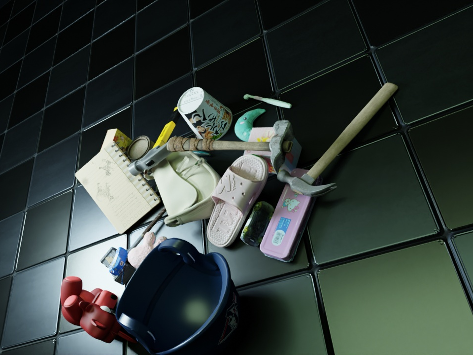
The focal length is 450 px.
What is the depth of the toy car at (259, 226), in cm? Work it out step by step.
Endpoints: (266, 202), (248, 245)
Real span ≈ 10.7 cm
Span in the image = √((266 - 248)² + (245 - 202)²) = 47 px
Depth = focal length · real span / span in the image = 450 · 10.7 / 47 = 102.4 cm
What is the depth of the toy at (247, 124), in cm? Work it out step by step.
Endpoints: (259, 108), (241, 140)
Real span ≈ 9.8 cm
Span in the image = √((259 - 241)² + (140 - 108)²) = 37 px
Depth = focal length · real span / span in the image = 450 · 9.8 / 37 = 119.2 cm
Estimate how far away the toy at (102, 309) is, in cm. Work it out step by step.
Endpoints: (60, 307), (136, 341)
Real span ≈ 20.5 cm
Span in the image = √((136 - 60)² + (341 - 307)²) = 83 px
Depth = focal length · real span / span in the image = 450 · 20.5 / 83 = 111.1 cm
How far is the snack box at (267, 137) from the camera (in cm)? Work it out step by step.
Endpoints: (244, 152), (301, 151)
Real span ≈ 13.5 cm
Span in the image = √((301 - 244)² + (152 - 151)²) = 57 px
Depth = focal length · real span / span in the image = 450 · 13.5 / 57 = 106.6 cm
